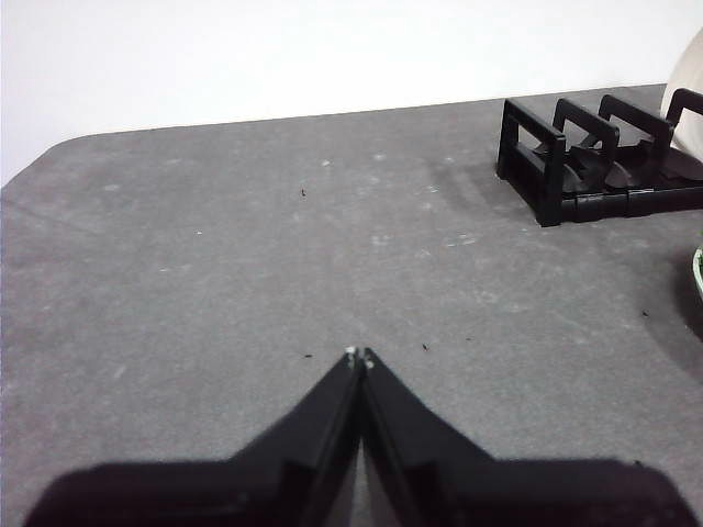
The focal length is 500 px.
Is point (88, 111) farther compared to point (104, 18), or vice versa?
point (88, 111)

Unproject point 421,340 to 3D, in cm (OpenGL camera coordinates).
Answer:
(3.9, -4.9, -31.7)

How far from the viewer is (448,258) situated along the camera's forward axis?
0.397m

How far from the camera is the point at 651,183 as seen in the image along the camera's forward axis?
0.446 meters

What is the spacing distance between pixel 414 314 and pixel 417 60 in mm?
519

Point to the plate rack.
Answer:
(571, 166)

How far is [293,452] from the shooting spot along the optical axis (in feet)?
0.263

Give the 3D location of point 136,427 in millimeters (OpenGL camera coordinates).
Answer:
(-121, -89, -272)

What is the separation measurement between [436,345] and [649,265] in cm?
18.6

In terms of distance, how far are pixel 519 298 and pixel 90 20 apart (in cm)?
64.8

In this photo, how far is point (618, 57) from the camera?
77.1 cm

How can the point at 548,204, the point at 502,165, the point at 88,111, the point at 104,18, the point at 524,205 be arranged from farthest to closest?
1. the point at 88,111
2. the point at 104,18
3. the point at 502,165
4. the point at 524,205
5. the point at 548,204

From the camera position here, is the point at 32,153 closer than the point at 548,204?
No

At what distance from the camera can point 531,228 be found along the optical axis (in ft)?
1.407

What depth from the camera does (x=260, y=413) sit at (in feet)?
0.904

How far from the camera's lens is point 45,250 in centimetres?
44.4

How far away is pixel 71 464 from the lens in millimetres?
255

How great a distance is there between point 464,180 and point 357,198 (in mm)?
116
